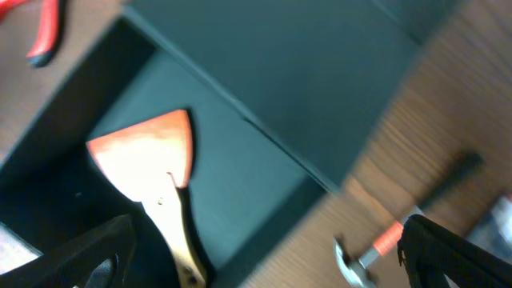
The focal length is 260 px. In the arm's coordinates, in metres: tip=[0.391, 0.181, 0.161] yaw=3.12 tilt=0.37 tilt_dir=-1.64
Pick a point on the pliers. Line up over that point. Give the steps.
Pliers: pixel (40, 55)
Spot straight below the gripper: (251, 167)
Error right in the image ≈ -0.205 m
Error up in the image ≈ 0.109 m
Image right, in the arm's axes = (cos(yaw), sin(yaw)) = (cos(3.12), sin(3.12)) = (-1.000, 0.022)
Image up, in the arm's axes = (-sin(yaw), cos(yaw)) = (-0.022, -1.000)
Move = error right × image right + error up × image up = -0.205 × (-1.000, 0.022) + 0.109 × (-0.022, -1.000) = (0.203, -0.114) m
Goal = tip + move = (0.391, 0.181) + (0.203, -0.114) = (0.594, 0.067) m
Length of the move = √(0.203² + (-0.114)²) = 0.233 m
Lined up before moving (within 0.02 m)? 0.233 ≥ 0.02, so no
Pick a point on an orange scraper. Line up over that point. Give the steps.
Orange scraper: pixel (141, 155)
Spot straight below the gripper: (251, 167)
Error right in the image ≈ -0.107 m
Error up in the image ≈ 0.013 m
Image right, in the arm's axes = (cos(yaw), sin(yaw)) = (cos(3.12), sin(3.12)) = (-1.000, 0.022)
Image up, in the arm's axes = (-sin(yaw), cos(yaw)) = (-0.022, -1.000)
Move = error right × image right + error up × image up = -0.107 × (-1.000, 0.022) + 0.013 × (-0.022, -1.000) = (0.107, -0.015) m
Goal = tip + move = (0.391, 0.181) + (0.107, -0.015) = (0.498, 0.166) m
Length of the move = √(0.107² + (-0.015)²) = 0.108 m
Lined up before moving (within 0.02 m)? 0.108 ≥ 0.02, so no
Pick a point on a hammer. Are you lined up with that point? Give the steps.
Hammer: pixel (353, 268)
Spot straight below the gripper: (251, 167)
Error right in the image ≈ 0.106 m
Error up in the image ≈ -0.104 m
Image right, in the arm's axes = (cos(yaw), sin(yaw)) = (cos(3.12), sin(3.12)) = (-1.000, 0.022)
Image up, in the arm's axes = (-sin(yaw), cos(yaw)) = (-0.022, -1.000)
Move = error right × image right + error up × image up = 0.106 × (-1.000, 0.022) + (-0.104) × (-0.022, -1.000) = (-0.104, 0.106) m
Goal = tip + move = (0.391, 0.181) + (-0.104, 0.106) = (0.287, 0.287) m
Length of the move = √((-0.104)² + 0.106²) = 0.148 m
Lined up (within 0.02 m)? 0.148 ≥ 0.02, so no
